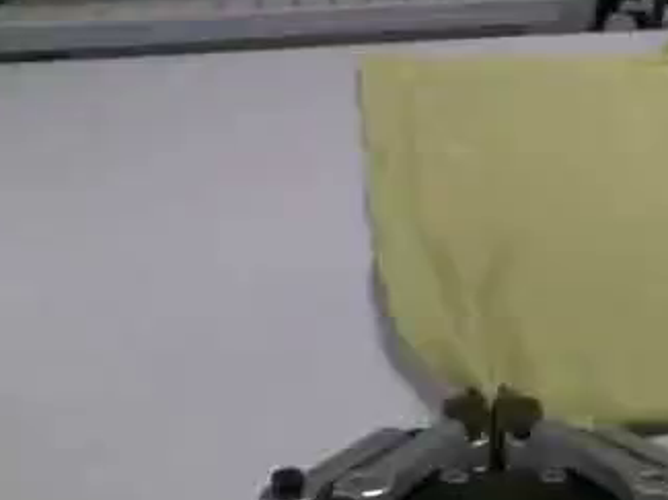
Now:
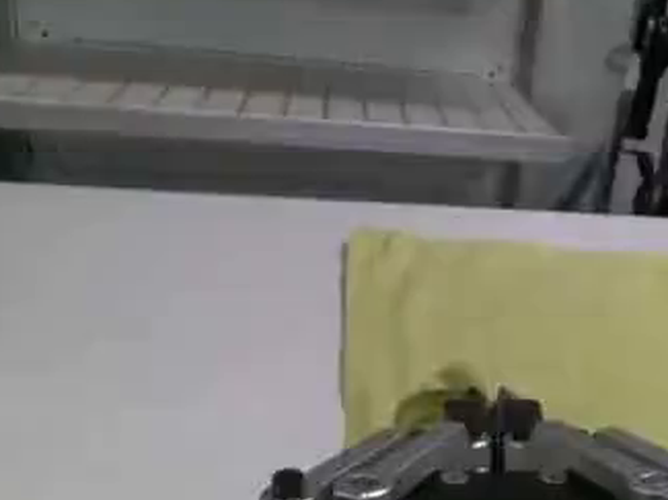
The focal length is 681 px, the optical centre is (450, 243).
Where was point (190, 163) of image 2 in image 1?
hidden
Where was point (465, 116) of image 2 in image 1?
out of view
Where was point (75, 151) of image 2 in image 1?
hidden
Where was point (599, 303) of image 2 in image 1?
[567, 88]
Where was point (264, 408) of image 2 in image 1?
[307, 163]
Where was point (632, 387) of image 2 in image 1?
[587, 131]
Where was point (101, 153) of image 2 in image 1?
hidden
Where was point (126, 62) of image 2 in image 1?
out of view
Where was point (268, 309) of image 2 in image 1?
[301, 114]
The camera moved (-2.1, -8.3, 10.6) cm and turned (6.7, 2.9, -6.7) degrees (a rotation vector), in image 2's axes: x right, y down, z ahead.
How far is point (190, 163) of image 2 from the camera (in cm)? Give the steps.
Same point in image 1: hidden, so can't triangulate
Depth by eye ≈ 125.3 cm
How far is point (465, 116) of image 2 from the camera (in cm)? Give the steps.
Same point in image 1: out of view, so can't triangulate
Depth by eye ≈ 106.4 cm
